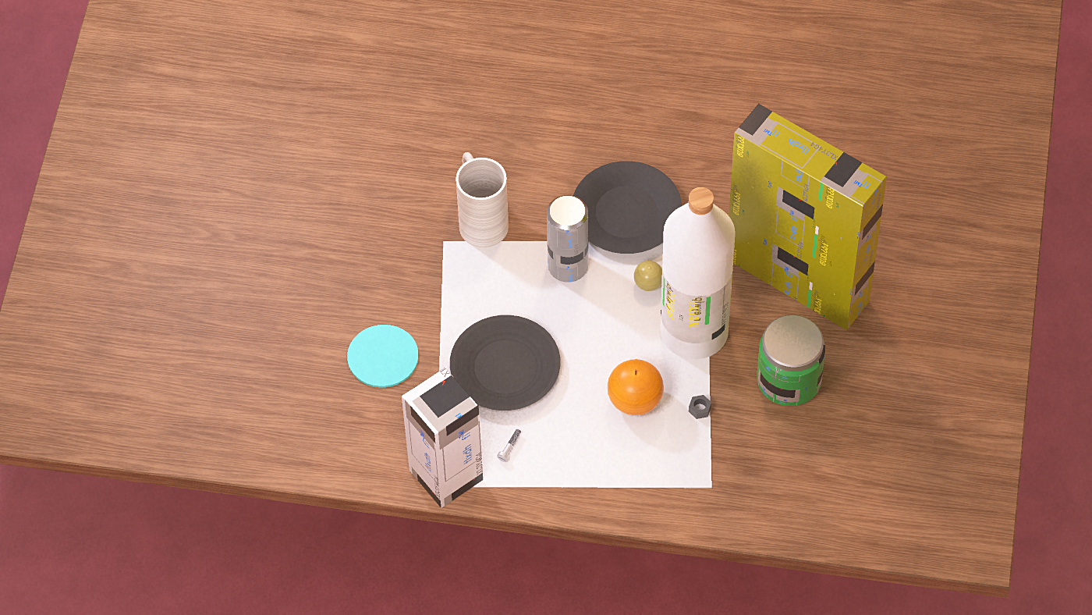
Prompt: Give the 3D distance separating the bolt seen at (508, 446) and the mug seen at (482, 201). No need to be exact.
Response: Just about 0.3 metres.

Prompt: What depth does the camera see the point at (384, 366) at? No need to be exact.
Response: Around 4.1 metres.

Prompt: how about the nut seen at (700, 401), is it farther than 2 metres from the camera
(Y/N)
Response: Y

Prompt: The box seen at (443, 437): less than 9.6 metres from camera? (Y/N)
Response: Y

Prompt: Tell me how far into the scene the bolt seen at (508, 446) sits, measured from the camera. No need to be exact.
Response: 4.0 metres, roughly.

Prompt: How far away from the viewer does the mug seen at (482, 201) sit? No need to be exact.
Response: 4.1 metres or so.

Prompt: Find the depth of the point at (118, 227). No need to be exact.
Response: Estimated at 4.2 metres.

